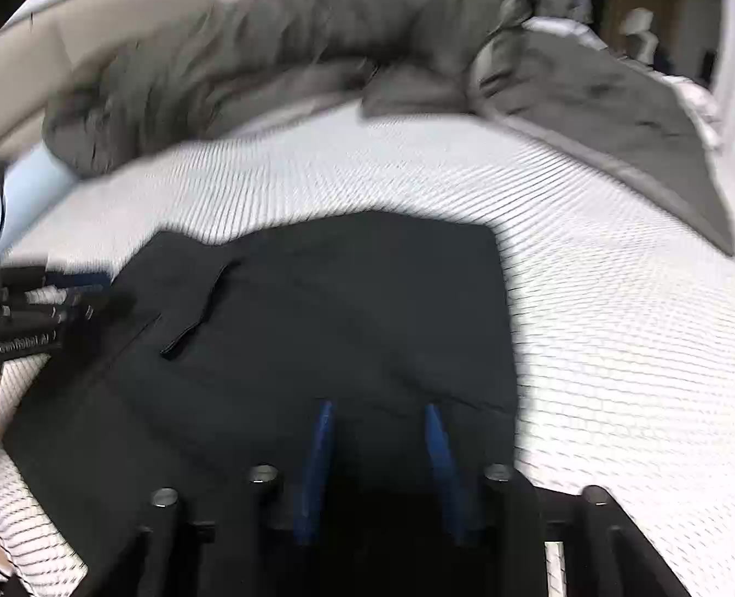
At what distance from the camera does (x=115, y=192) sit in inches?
17.58

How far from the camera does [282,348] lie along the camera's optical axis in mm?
177

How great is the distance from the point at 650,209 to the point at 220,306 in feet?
1.586

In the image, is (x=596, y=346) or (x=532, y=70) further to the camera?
(x=532, y=70)

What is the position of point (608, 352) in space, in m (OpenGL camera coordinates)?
(0.151, -0.031, -0.171)

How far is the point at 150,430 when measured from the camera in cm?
13.7

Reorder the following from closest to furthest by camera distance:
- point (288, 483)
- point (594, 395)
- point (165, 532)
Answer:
point (165, 532)
point (288, 483)
point (594, 395)

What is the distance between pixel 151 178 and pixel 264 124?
0.211 m

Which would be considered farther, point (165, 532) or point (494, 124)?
point (494, 124)

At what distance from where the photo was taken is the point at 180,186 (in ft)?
1.336

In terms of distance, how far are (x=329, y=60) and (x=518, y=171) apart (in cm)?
43.0

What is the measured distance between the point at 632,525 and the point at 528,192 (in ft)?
1.126

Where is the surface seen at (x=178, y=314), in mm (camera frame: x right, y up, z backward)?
(-119, -8, -189)

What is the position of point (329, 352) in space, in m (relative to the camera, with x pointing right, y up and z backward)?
(-0.020, -0.028, -0.175)

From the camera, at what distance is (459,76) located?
47.6 centimetres

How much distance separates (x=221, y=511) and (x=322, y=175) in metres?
0.370

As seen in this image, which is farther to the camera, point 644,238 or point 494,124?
point 494,124

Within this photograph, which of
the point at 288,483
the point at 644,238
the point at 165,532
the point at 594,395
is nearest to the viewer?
the point at 165,532

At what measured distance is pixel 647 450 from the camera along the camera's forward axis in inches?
4.87

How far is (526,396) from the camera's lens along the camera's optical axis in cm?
15.7

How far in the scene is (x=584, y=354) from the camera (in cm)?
17.2

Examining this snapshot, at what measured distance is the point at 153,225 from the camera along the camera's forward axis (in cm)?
34.4

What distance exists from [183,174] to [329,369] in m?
0.444
